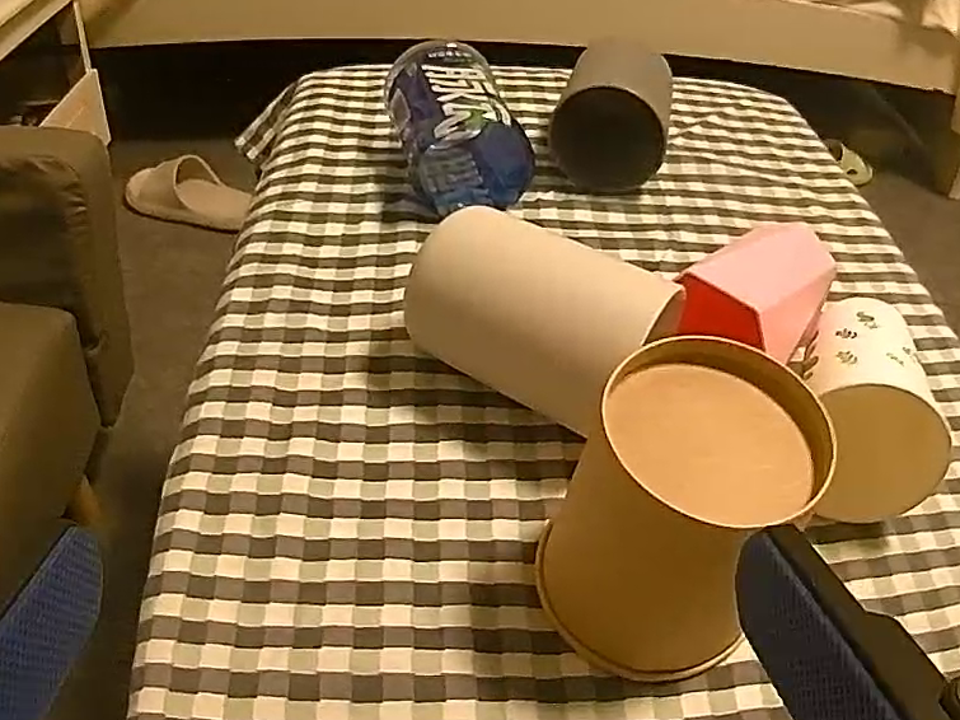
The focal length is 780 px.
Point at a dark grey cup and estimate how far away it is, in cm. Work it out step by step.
Position in the image: (612, 131)
Endpoints: (554, 111), (669, 124)
Size in the image = √((669 − 554)² + (124 − 111)²) = 116 px
Physical size ≈ 6.7 cm
Depth = focal length × physical size / size in the image = 780 × 6.7 / 116 = 45.1 cm
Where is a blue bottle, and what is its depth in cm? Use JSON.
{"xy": [459, 131], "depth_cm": 38.9}
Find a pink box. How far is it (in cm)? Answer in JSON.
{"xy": [758, 290], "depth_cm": 29.8}
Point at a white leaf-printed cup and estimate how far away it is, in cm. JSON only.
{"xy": [879, 424], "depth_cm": 25.1}
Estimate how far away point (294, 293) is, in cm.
37.9
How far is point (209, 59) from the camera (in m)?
1.64
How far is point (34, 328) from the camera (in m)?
0.66
